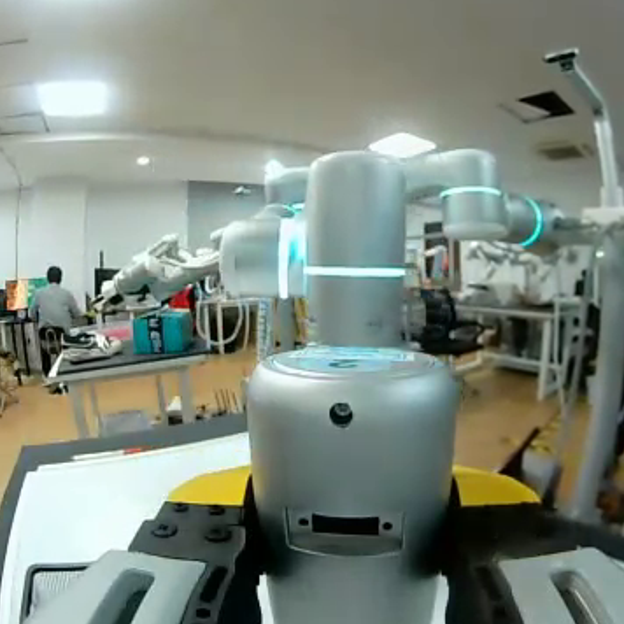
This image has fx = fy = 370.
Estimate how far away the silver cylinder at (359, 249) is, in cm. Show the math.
Real span ~ 8.9 cm
Edges: (307, 249), (402, 249)
Apparent span = 402 - 307 = 95 px
Distance = focal length * real span / apparent span = 370 * 8.9 / 95 = 34.7 cm
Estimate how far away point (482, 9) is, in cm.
156.9
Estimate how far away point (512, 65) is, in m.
2.157
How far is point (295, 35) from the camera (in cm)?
192.5
